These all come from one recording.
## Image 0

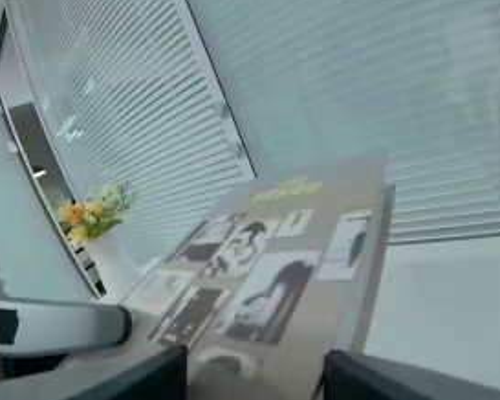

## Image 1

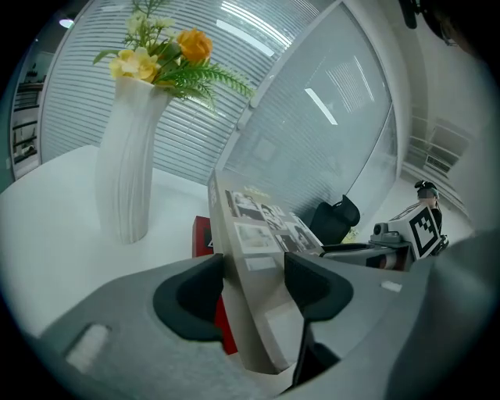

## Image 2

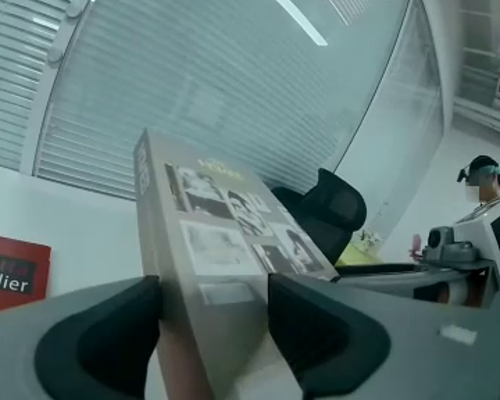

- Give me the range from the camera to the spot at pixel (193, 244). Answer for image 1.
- Depth: 21.4 cm.
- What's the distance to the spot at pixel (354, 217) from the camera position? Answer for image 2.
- The depth is 83.0 cm.
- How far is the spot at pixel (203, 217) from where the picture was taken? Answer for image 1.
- Close to 26.1 cm.
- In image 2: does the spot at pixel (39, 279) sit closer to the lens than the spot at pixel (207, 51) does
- yes
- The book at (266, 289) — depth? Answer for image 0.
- Approximately 11.9 cm.
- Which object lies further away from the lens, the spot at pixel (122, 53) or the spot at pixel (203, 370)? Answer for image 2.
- I'd go with the spot at pixel (122, 53).
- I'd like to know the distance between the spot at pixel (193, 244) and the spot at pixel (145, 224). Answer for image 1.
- approx 9.9 cm
